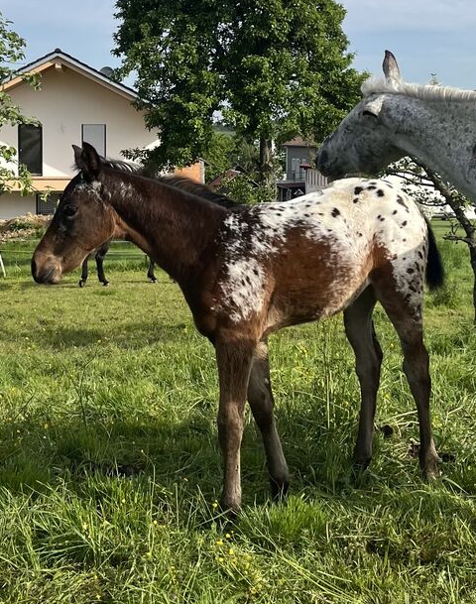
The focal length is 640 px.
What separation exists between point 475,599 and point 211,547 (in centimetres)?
117

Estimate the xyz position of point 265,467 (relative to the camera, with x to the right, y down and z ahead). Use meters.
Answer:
(0.17, 1.01, 3.94)

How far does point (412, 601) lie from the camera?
8.91 ft

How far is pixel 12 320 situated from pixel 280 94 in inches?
330

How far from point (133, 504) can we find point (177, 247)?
1345 millimetres

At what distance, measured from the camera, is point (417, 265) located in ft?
11.9

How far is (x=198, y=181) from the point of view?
3.71m

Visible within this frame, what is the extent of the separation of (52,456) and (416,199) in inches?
218

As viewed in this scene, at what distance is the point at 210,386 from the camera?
5.28 m

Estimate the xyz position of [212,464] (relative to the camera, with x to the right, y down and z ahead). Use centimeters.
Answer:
(-16, 101, 398)

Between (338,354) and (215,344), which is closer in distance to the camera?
(215,344)

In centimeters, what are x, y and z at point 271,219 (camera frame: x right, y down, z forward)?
(18, -45, 351)

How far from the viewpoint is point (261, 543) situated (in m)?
3.14

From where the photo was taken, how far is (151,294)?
1268 cm

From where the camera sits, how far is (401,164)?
7670mm

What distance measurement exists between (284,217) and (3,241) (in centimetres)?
1999

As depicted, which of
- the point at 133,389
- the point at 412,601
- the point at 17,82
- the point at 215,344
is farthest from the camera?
the point at 17,82

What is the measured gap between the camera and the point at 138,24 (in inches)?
633

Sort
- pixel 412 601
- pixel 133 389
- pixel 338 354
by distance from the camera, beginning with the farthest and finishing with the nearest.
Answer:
pixel 338 354, pixel 133 389, pixel 412 601

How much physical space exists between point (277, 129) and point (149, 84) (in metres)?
3.34

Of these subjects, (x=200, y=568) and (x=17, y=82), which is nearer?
(x=200, y=568)

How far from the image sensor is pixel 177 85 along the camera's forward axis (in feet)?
52.1

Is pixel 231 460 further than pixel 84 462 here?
No
